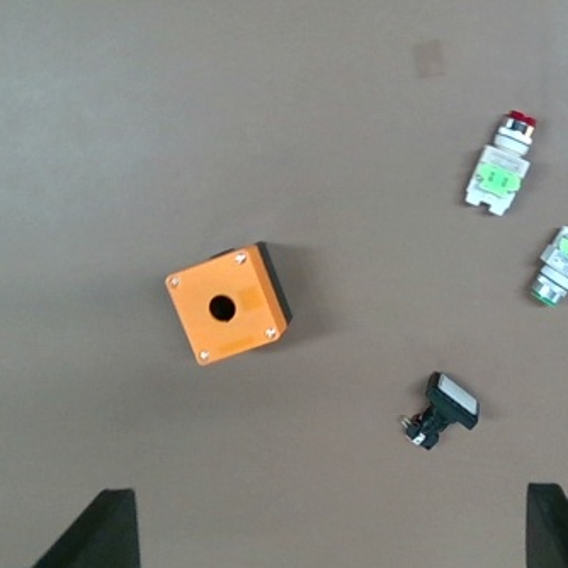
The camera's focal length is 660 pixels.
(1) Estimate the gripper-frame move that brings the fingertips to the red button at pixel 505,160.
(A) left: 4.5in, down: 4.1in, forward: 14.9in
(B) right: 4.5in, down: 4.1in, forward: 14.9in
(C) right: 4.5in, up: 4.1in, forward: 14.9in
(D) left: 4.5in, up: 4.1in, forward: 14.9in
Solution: C
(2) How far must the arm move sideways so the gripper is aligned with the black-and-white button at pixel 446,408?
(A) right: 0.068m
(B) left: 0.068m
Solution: A
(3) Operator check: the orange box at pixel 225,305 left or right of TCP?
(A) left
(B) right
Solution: A
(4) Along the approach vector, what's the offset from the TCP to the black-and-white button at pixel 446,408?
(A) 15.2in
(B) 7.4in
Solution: A
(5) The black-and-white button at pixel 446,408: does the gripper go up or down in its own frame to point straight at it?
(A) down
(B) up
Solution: A
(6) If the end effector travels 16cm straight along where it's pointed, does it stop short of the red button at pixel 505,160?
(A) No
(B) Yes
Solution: B
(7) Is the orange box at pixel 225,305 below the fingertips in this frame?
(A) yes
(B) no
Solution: B
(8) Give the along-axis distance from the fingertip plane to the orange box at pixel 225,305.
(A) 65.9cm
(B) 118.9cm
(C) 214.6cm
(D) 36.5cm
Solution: D
